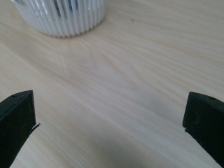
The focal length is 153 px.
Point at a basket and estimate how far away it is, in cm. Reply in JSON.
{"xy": [65, 17], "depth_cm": 19.2}
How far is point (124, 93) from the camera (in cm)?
17.1
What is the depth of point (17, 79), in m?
0.192
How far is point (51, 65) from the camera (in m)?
0.200
